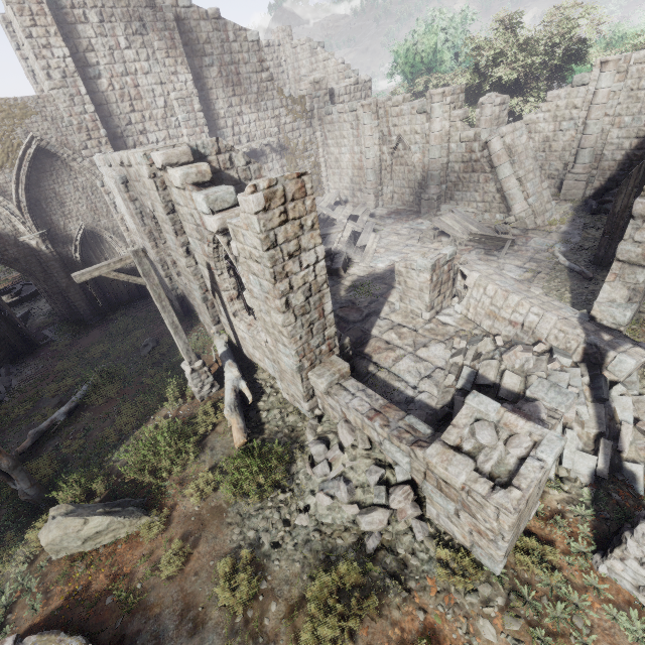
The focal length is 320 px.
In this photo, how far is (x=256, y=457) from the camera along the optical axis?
753 centimetres

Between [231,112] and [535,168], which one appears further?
[231,112]

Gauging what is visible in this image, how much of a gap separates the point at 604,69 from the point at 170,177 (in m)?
19.3

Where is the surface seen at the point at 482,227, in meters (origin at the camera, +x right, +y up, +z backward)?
(7.42, 4.42, -14.98)

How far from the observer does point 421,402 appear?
25.9 ft

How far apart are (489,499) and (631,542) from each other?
6.80ft

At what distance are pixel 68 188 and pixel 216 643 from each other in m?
18.6

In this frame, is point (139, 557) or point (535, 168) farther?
point (535, 168)

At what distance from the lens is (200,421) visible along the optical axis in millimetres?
8773

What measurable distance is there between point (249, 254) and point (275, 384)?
470 centimetres

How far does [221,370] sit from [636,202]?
11.9 metres

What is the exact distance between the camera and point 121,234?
17.5 meters

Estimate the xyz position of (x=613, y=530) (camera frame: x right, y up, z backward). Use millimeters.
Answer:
(4730, -3385, -5246)

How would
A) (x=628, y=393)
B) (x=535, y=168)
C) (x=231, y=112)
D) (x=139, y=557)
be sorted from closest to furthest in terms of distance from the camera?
(x=139, y=557)
(x=628, y=393)
(x=535, y=168)
(x=231, y=112)

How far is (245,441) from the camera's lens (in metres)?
7.68

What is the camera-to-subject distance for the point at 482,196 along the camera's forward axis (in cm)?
1670

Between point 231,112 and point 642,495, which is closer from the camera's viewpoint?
point 642,495

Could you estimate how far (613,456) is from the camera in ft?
19.7

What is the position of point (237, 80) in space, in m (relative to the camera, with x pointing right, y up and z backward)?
(-4.90, 13.94, -18.55)

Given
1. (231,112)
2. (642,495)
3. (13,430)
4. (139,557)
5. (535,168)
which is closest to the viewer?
(642,495)

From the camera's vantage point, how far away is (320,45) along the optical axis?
84.6 ft

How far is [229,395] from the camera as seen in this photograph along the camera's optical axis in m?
9.02

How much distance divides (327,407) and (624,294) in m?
7.75
